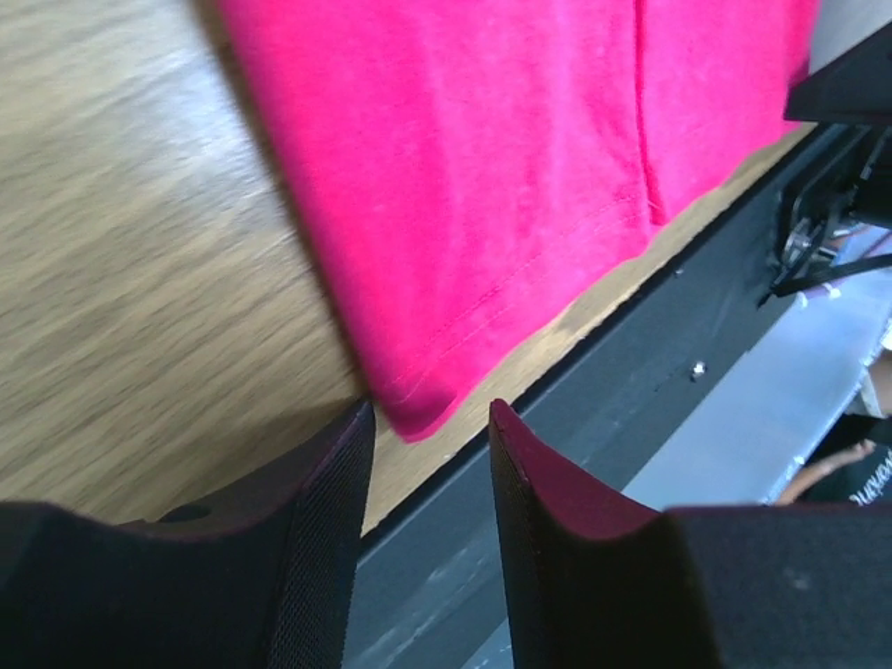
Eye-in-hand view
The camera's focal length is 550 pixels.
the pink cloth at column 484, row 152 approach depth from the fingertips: 4.0 cm
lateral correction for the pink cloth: right
